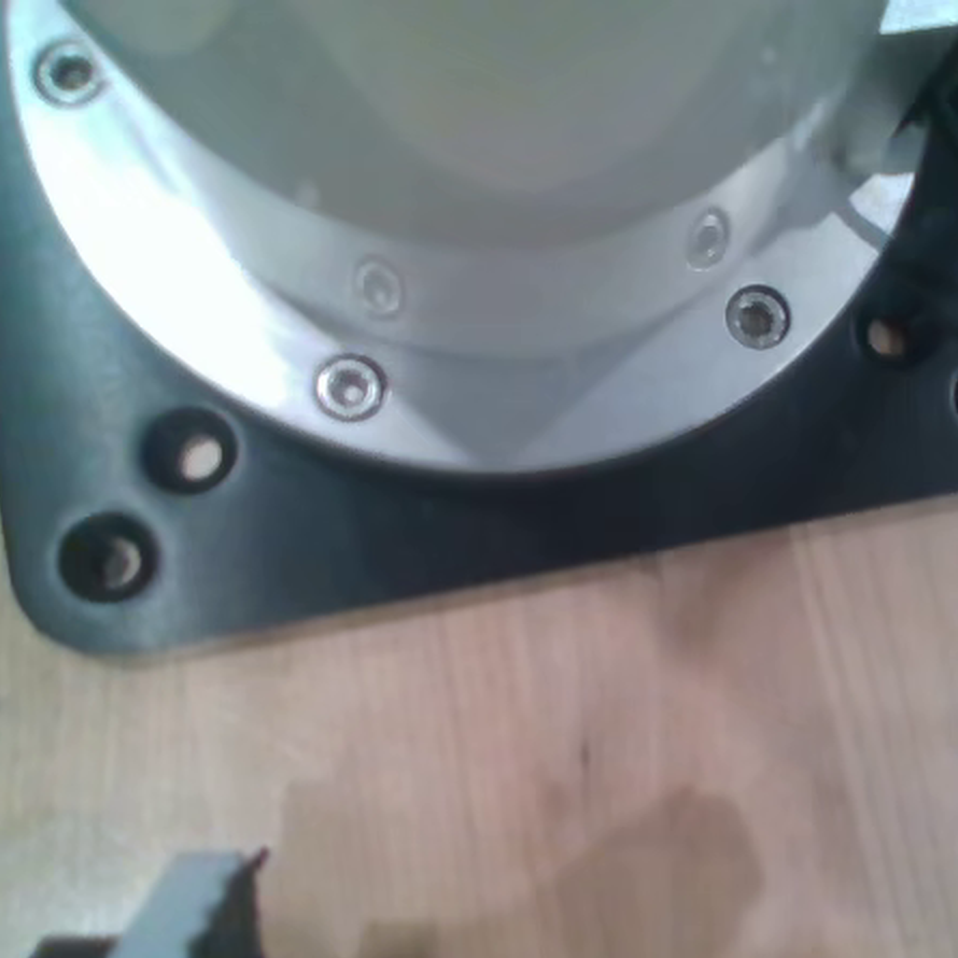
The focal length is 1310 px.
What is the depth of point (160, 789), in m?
0.17
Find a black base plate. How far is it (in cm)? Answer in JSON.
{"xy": [308, 532], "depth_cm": 17.4}
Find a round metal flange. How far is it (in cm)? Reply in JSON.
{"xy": [532, 399], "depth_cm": 14.7}
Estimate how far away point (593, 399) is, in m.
0.15
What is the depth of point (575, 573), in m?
0.18
